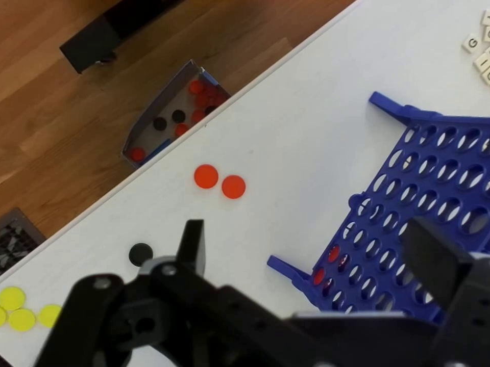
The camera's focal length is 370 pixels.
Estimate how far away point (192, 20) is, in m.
1.042
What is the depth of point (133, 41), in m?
1.037
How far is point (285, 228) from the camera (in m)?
0.525
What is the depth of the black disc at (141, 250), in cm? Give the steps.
Physical size ≈ 3.3 cm
Endpoints: (129, 260), (149, 246)
Size in pixels = √((149 - 129)² + (260 - 246)²) = 24 px
Distance from the camera = focal length × physical size / size in pixels = 370 × 3.3 / 24 = 50.9 cm
